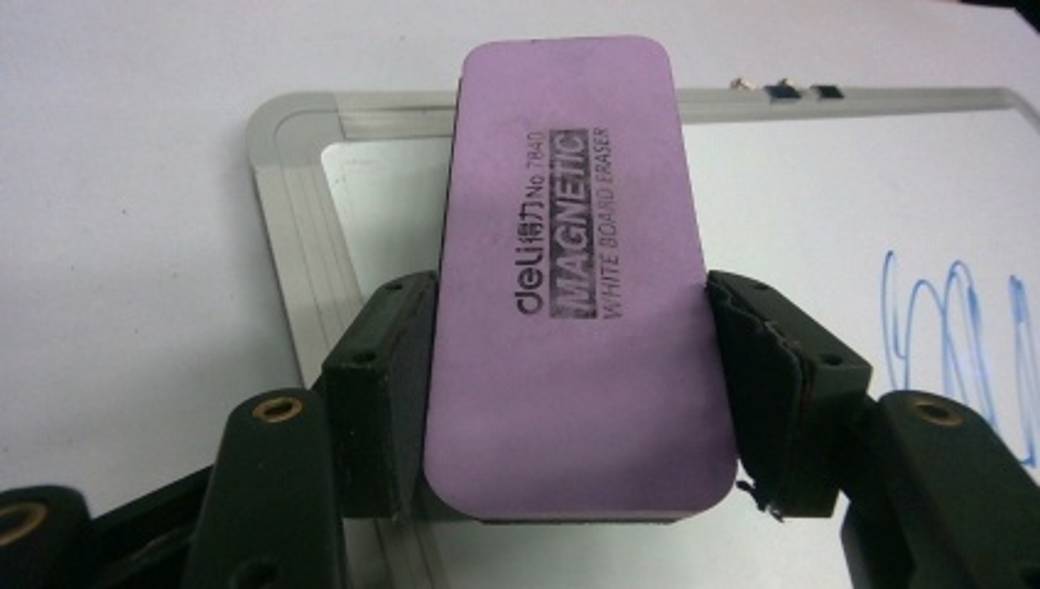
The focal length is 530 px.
1. To correct an aim that landed on the purple eraser when the blue scribble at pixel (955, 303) was the target, which way in the image should it move, left or right?
A. left
B. right
B
2. Sorting objects by depth in ascending order, with depth measured from the camera, which comes last, the purple eraser or the blue scribble?
A. the purple eraser
B. the blue scribble
B
3. If someone wrongly assumed the blue scribble and the purple eraser were equally far from the camera, would they overestimate or underestimate how big the blue scribble is compared with the purple eraser?
A. overestimate
B. underestimate
B
4. Which way should the blue scribble slide to get closer to the centre of the photo, left or right?
A. left
B. right
A
5. Reading the picture as a north-up map, is the blue scribble further south than the purple eraser?
A. no
B. yes
A
6. If this photo were flipped upside down, would the blue scribble appear above the purple eraser?
A. yes
B. no
B
